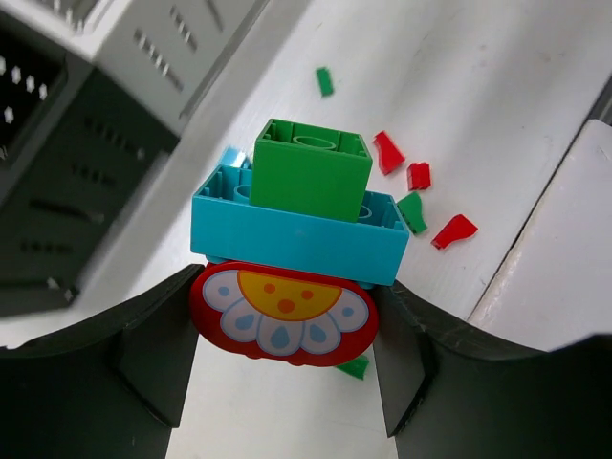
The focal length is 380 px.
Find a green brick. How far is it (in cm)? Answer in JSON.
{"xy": [311, 172], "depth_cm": 10.1}
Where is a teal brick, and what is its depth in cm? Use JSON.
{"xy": [287, 239], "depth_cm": 10.9}
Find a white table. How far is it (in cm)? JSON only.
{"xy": [459, 86], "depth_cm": 33.4}
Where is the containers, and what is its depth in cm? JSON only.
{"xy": [86, 191], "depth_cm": 27.5}
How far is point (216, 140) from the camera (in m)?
0.346
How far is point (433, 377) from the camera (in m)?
0.076
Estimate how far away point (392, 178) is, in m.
0.330
